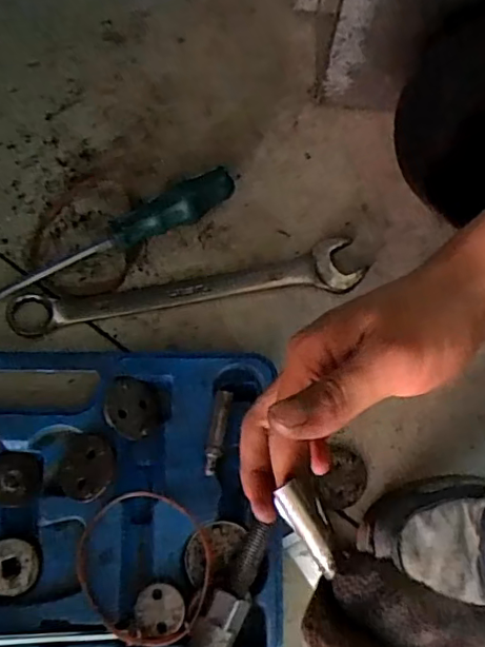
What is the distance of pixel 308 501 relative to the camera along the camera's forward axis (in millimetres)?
244

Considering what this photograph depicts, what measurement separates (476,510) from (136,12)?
0.45 meters

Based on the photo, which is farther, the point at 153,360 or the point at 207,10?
the point at 207,10

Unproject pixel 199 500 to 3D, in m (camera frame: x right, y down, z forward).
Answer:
(-0.028, 0.113, 0.376)

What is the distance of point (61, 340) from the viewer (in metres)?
0.43

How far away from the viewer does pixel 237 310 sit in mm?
440

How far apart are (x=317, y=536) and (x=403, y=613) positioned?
4.4 centimetres

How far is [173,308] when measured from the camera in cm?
43.5

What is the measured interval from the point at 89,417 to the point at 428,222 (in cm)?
28.9

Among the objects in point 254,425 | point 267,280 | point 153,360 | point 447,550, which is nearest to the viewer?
point 254,425

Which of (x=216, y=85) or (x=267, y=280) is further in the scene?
(x=216, y=85)

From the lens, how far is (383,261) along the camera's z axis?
45.3cm

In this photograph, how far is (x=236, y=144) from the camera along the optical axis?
0.48 meters

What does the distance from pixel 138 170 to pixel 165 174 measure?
0.86 inches

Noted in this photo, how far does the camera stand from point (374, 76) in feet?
1.49

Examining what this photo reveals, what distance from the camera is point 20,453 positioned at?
38.4cm

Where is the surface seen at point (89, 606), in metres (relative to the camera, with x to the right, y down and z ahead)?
(-0.093, 0.171, 0.352)

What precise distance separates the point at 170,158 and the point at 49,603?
1.072 feet

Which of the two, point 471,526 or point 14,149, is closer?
point 471,526

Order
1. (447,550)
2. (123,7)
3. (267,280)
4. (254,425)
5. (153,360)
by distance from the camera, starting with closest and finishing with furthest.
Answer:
1. (254,425)
2. (447,550)
3. (153,360)
4. (267,280)
5. (123,7)

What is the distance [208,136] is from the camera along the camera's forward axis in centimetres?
48.2

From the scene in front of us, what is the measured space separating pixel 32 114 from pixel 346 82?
243mm

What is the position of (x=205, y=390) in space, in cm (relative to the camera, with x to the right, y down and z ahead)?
(-2.4, 4.4, 39.4)
